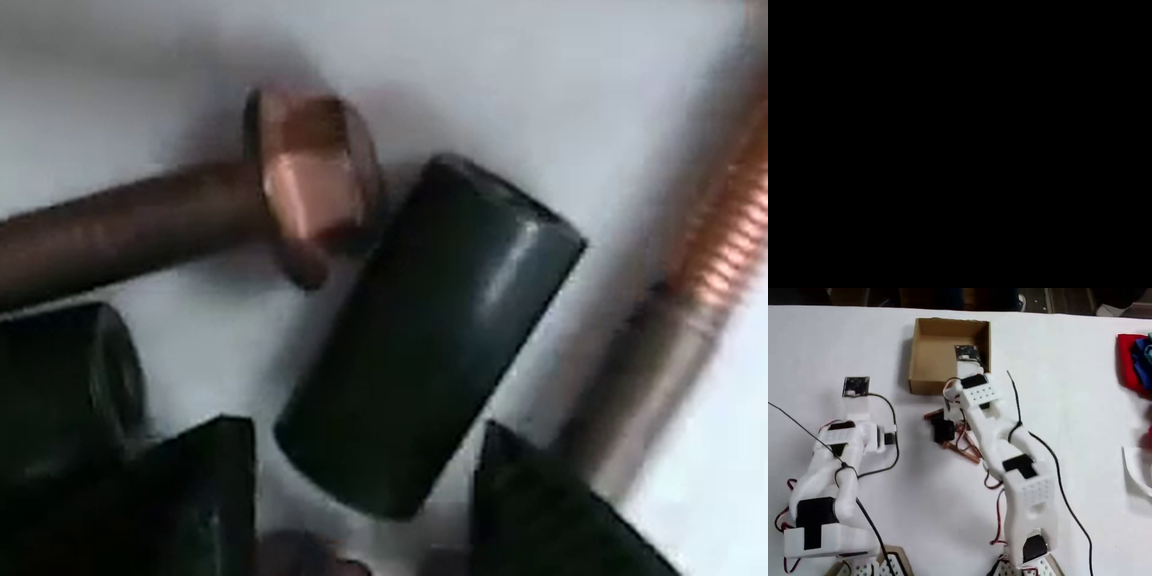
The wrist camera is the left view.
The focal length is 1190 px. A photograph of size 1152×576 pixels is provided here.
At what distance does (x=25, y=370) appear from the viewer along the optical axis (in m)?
0.128

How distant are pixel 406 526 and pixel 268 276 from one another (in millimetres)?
35

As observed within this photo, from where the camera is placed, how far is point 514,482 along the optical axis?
0.123m

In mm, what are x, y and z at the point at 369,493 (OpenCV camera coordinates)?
(-2, 22, 128)

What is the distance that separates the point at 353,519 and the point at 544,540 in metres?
0.037

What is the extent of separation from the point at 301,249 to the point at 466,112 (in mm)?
24

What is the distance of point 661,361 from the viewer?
13.1cm

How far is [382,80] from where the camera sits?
5.09 inches

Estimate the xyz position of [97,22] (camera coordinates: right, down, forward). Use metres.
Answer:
(-0.031, -0.029, 0.128)

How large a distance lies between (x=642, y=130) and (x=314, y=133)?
3.6 centimetres

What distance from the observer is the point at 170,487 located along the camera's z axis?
119mm

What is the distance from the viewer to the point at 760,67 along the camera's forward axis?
13.0 cm

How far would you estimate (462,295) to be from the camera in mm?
121

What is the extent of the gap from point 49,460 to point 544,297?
0.056 metres

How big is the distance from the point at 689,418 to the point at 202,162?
62mm

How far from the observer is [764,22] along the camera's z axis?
12.9cm

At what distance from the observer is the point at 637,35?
12.9 cm

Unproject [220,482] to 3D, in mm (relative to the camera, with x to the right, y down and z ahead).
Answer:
(-17, 20, 123)
